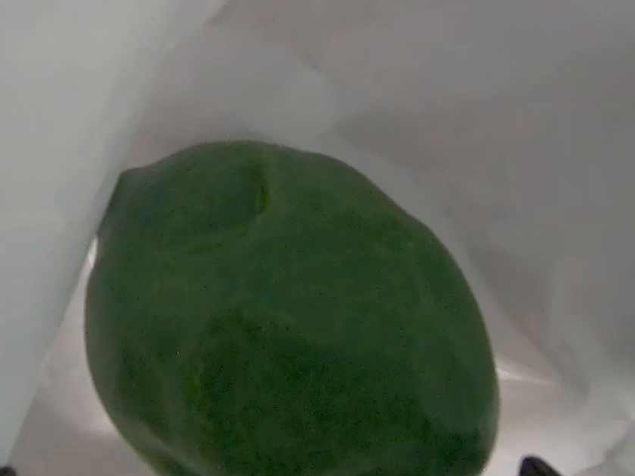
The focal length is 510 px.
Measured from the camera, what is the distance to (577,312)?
0.438 ft

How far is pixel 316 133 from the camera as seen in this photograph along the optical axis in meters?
0.130

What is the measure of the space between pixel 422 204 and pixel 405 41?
37mm

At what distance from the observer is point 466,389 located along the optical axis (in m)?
0.098

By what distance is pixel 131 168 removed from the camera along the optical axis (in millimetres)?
128

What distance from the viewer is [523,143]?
125mm

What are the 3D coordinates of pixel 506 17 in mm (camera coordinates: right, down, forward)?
(42, -47, 119)

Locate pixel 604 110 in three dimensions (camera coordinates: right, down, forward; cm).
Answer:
(6.4, -2.7, 12.2)

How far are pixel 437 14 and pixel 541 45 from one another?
0.024 metres

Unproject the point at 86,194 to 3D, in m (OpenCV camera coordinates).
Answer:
(-0.066, -0.011, 0.140)

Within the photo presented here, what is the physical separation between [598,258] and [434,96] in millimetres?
52

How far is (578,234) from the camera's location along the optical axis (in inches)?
5.09

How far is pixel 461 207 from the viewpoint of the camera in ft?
0.428

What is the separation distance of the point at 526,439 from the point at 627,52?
0.298 ft

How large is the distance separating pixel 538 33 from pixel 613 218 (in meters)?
0.043

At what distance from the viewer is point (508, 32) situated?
0.120m

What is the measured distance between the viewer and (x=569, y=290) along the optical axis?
0.133 meters
